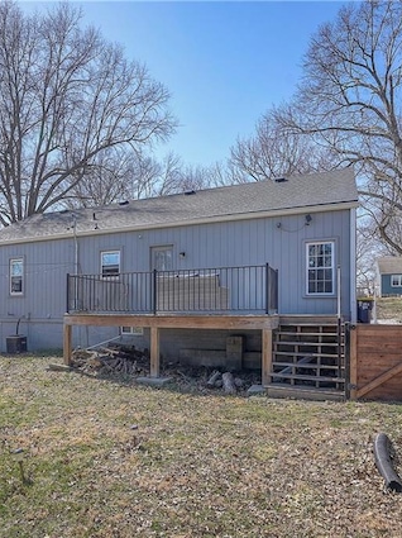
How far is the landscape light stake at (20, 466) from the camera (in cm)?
474.2
